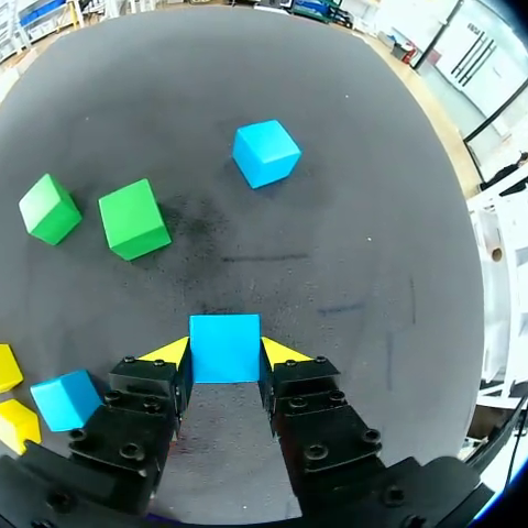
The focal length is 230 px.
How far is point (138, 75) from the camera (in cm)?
16.9
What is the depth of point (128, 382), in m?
0.065
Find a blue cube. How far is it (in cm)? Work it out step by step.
Position in the image: (223, 347)
Edge pixels: (190, 348), (260, 348)
Size in the image = 260 - 190 = 70 px
Physical size ~ 2.9 cm
Distance = focal length * physical size / size in the image = 230 * 2.9 / 70 = 9.5 cm
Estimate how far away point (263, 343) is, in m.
0.094
